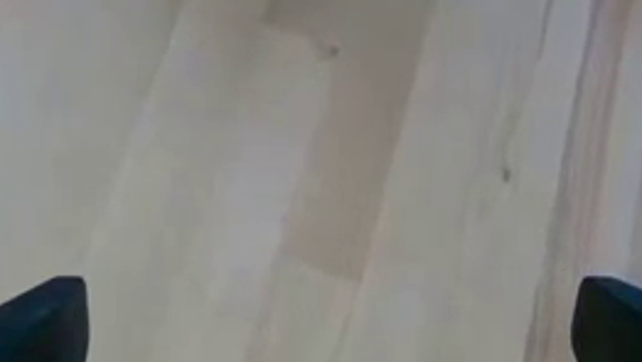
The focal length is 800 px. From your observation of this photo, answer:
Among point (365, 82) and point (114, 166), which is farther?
point (365, 82)

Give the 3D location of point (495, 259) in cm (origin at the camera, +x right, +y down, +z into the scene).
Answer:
(9.4, 4.3, 44.3)

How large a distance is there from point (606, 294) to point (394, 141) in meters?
0.357

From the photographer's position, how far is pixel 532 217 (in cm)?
45.5

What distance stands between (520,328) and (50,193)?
0.260 meters

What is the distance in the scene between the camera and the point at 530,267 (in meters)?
0.446

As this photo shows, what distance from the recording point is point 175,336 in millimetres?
400

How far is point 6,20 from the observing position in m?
0.439

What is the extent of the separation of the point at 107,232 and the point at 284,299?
9.9cm

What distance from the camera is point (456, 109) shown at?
469 mm

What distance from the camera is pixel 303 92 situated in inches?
17.94

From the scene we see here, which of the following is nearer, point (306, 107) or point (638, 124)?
point (306, 107)

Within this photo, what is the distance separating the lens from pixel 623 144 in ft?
1.578

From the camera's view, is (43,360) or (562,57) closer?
(43,360)

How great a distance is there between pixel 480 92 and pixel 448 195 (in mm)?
69

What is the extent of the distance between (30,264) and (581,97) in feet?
1.079

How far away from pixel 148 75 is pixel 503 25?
21.5 cm

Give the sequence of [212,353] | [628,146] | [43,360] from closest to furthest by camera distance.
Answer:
1. [43,360]
2. [212,353]
3. [628,146]

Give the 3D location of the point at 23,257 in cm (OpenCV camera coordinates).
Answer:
(-15.4, 3.9, 40.0)

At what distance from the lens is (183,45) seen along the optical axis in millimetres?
452

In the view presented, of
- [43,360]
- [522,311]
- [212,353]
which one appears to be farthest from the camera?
[522,311]

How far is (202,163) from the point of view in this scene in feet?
1.418

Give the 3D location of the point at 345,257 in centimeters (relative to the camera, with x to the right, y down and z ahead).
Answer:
(1.2, 4.1, 42.9)
